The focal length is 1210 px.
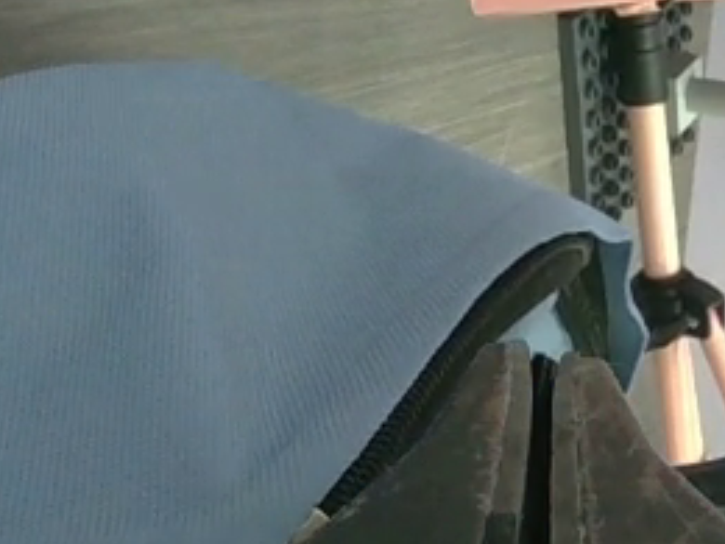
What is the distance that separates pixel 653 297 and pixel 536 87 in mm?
128

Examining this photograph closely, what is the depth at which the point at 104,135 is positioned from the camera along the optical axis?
23.6 centimetres

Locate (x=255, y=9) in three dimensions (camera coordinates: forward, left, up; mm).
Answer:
(399, 34, 86)

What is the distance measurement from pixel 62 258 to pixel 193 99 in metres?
0.051

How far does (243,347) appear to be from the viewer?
8.32 inches

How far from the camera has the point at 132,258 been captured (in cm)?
22.0

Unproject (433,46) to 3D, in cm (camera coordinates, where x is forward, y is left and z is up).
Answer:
(48.3, -3.0, 9.1)

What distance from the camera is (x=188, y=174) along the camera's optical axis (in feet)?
0.778

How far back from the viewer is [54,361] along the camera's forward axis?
0.688 feet

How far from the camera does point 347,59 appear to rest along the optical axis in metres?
0.442

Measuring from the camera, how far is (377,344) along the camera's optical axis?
0.216 meters

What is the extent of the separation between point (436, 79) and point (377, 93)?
0.129 ft

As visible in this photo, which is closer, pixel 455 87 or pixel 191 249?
pixel 191 249

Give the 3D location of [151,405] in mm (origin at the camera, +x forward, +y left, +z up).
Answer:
(204, 33, -21)

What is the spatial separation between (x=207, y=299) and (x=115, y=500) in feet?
0.126

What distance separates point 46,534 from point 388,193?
9.5 cm

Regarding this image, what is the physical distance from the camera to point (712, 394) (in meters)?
0.711

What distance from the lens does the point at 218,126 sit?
251mm

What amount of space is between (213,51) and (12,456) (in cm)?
21.0
